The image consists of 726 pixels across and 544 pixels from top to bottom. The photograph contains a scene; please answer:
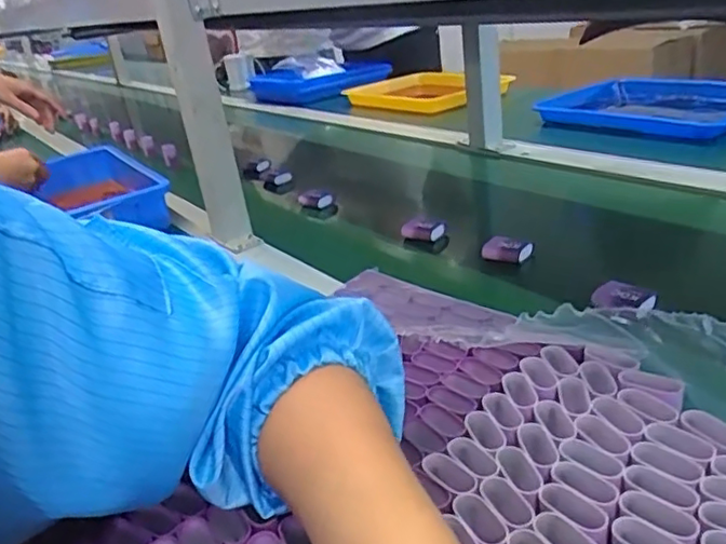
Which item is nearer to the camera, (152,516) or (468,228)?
(152,516)

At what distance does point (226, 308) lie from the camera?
0.984 ft

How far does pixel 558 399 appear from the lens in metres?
0.366

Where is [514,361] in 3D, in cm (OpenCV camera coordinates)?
(9.6, 5.6, 40.7)

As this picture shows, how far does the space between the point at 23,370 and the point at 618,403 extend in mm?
292

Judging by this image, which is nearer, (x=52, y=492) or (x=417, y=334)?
(x=52, y=492)

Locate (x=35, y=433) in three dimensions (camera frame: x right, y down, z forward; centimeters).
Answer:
(-12.3, 6.1, 24.3)

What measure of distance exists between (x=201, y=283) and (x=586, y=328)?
0.684 ft

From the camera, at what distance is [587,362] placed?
1.287 feet

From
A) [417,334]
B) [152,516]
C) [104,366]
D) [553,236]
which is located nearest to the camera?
[104,366]

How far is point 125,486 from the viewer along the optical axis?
0.922 ft

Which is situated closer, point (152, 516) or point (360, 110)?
point (152, 516)

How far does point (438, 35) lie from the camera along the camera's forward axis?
5.860ft

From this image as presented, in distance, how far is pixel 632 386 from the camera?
0.364m

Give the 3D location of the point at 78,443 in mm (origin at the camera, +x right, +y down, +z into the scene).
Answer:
(-114, 68, 259)

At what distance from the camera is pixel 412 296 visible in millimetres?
503

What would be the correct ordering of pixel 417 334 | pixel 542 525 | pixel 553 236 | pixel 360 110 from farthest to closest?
pixel 360 110
pixel 553 236
pixel 417 334
pixel 542 525

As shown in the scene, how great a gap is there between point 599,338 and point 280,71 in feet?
5.185

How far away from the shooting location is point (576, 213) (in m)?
0.774

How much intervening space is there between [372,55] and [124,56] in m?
1.331

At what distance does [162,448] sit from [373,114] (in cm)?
124.2

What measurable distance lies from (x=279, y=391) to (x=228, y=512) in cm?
7.7

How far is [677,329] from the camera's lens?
12.90 inches
